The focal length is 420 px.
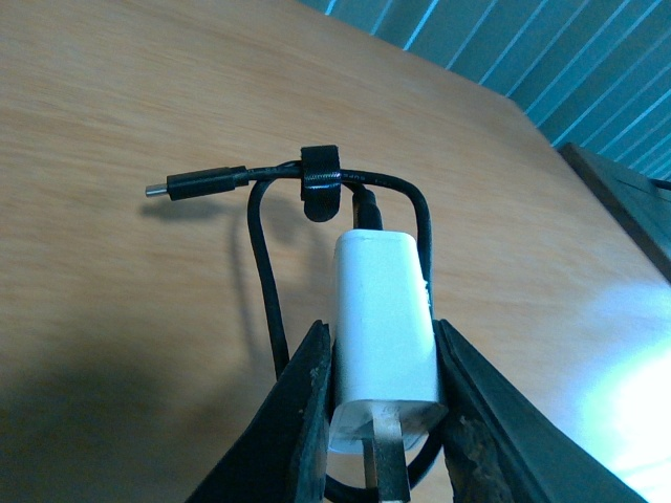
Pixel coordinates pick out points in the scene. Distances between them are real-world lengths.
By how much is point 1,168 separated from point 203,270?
2.80 inches

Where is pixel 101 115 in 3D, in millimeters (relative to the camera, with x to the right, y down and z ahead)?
(-96, -58, 170)

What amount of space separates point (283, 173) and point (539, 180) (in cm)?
34.2

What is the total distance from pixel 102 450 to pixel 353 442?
0.198 feet

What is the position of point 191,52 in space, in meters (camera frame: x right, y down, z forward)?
(-0.083, -0.118, 0.239)

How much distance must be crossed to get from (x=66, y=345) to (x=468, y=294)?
0.18m

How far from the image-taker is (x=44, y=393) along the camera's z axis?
10.0 centimetres

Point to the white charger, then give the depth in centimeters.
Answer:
[383, 304], 9.2 centimeters

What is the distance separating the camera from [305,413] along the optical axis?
0.222ft

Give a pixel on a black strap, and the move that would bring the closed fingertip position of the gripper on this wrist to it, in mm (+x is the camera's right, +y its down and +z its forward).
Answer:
(320,181), offset (-15, -43, 32)

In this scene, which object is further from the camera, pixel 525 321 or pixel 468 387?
pixel 525 321

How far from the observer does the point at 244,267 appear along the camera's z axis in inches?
6.10

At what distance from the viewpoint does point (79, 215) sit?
0.444ft

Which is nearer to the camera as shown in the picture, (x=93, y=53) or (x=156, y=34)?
(x=93, y=53)

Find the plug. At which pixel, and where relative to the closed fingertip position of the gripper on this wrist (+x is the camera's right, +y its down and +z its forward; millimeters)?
[194, 188], offset (-55, -41, 31)

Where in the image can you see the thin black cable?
(263, 272)

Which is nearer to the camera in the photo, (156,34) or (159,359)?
(159,359)

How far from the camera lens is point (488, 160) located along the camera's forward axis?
1.196 feet

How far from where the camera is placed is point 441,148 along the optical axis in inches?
13.08

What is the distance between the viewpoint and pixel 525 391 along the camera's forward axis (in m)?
0.19

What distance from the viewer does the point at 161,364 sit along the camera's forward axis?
0.12 meters
